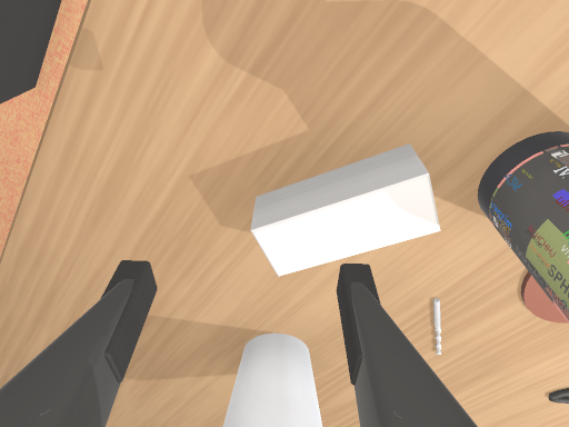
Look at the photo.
### which one closer to camera, the block at 346,211 or the cup at 275,385? Reply in plain English.
Pretty sure it's the block.

### which one closer to camera, the point at 129,47 or the point at 153,330? Reply in plain English.
Pretty sure it's the point at 129,47.

### which one closer to camera, the point at 66,348 or the point at 320,232? Reply in plain English.
Pretty sure it's the point at 66,348.

### which one closer to camera, the point at 109,227 or the point at 495,209? Reply in plain English.
Pretty sure it's the point at 495,209.

### The point at 218,102 — depth (m)? Reply in plain English.
It's about 0.173 metres away.

